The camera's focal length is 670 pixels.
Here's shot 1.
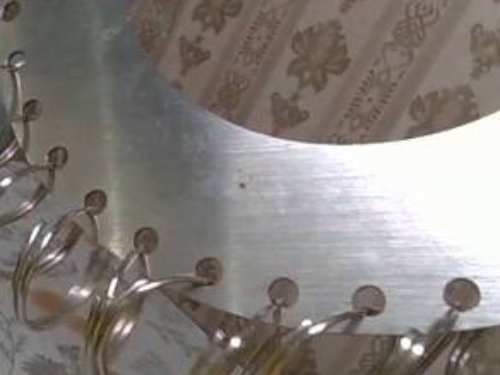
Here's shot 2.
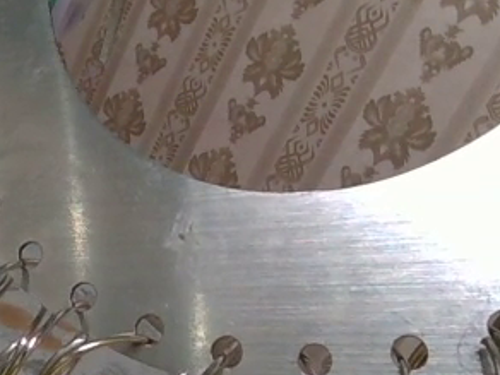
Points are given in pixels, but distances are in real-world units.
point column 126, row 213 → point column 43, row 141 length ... 1.9 cm
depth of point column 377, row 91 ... 63.0 cm
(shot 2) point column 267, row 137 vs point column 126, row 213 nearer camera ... Point column 126, row 213
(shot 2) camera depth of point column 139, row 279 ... 9.5 cm
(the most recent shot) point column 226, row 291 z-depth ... 9.1 cm
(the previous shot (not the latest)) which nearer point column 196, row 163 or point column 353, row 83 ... Point column 196, row 163
